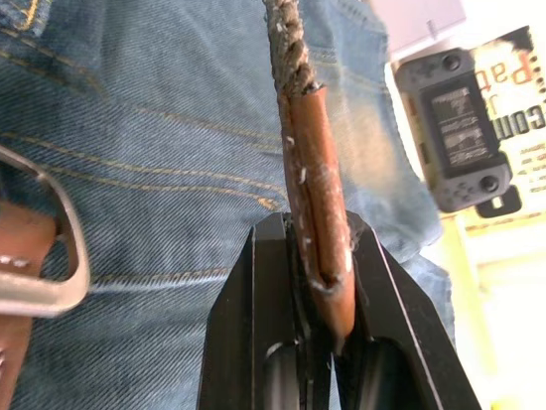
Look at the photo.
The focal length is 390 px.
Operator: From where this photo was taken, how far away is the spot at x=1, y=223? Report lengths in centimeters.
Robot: 8.5
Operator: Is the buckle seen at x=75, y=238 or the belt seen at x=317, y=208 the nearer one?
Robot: belt
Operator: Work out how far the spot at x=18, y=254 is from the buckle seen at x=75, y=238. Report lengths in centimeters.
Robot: 1.7
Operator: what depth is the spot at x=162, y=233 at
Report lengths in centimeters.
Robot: 13.1
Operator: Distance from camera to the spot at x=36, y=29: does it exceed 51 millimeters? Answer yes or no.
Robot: yes
